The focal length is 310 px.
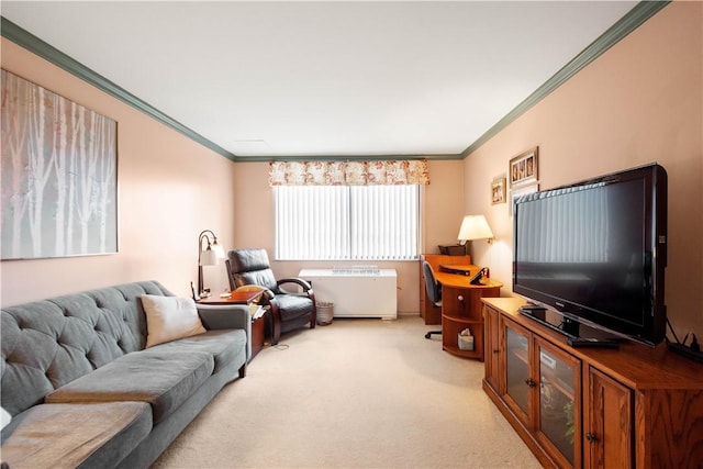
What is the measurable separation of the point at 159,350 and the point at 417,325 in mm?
3051

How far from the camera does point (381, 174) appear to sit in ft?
15.2

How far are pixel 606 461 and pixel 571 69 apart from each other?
2274mm

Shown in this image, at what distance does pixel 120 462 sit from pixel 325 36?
2362 millimetres

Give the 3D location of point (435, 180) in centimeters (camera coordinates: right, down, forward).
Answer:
(126, -81, 467)

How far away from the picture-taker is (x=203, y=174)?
3842mm

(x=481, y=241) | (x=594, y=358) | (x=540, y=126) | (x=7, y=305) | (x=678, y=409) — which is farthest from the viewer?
(x=481, y=241)

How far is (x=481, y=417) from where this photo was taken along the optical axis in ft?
6.91

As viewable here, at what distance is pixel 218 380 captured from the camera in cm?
227

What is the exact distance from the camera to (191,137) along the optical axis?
356cm

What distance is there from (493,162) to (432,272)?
4.73ft

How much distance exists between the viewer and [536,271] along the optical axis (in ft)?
6.72

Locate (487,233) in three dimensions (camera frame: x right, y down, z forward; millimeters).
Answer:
(1485, -12, 3416)

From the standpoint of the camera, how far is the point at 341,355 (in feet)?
10.5

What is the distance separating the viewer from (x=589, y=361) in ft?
4.34

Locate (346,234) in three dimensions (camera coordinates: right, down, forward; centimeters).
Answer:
(-8, 0, 478)

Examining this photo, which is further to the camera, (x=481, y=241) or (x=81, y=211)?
(x=481, y=241)

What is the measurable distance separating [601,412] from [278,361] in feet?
8.34

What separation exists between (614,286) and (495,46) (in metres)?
1.52

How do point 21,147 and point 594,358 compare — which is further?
point 21,147

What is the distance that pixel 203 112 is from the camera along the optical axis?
9.83ft

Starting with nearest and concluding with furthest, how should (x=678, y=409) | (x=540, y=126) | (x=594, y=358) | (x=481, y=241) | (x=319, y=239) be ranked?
(x=678, y=409) < (x=594, y=358) < (x=540, y=126) < (x=481, y=241) < (x=319, y=239)

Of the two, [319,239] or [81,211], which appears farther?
[319,239]
